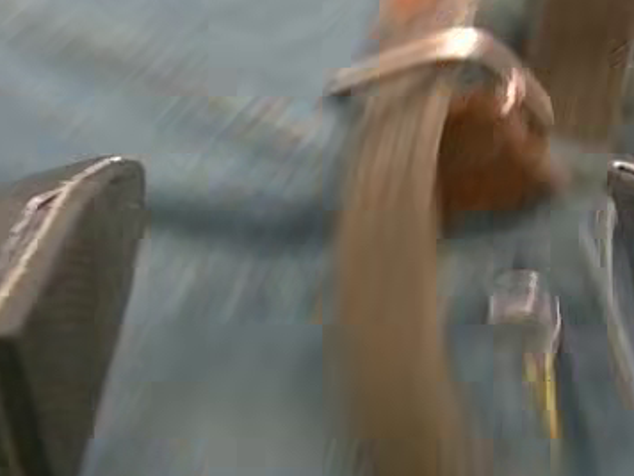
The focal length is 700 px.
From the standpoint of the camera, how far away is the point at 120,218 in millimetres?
88

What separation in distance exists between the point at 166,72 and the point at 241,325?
0.095 metres

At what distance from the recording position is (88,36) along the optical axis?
224 mm

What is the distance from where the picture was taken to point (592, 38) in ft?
0.741

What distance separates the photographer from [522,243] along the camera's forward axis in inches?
7.58

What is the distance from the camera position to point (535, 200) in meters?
0.192

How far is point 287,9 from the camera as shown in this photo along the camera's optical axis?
25.2 cm

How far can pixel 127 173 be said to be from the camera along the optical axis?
0.297ft

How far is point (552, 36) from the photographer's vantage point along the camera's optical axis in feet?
0.739

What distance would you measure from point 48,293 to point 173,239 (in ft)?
0.379

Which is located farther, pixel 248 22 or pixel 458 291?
pixel 248 22

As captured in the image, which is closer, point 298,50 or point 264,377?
point 264,377

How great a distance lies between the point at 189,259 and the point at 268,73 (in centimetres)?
8.0

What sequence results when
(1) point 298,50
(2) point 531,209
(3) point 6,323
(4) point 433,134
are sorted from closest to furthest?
1. (3) point 6,323
2. (4) point 433,134
3. (2) point 531,209
4. (1) point 298,50

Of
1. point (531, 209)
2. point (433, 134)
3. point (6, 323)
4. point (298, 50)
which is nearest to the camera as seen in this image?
point (6, 323)

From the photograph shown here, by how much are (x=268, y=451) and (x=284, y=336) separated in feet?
0.094

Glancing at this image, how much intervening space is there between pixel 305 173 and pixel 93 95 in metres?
0.069

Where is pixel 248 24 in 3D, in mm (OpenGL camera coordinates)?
(-25, 76, -245)

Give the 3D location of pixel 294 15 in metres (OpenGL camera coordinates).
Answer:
(-0.008, 0.082, -0.251)

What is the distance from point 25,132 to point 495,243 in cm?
13.4

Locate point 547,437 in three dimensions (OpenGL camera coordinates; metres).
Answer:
(0.052, -0.045, -0.162)

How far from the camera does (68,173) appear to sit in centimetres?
8.2

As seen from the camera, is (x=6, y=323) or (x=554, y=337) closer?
(x=6, y=323)
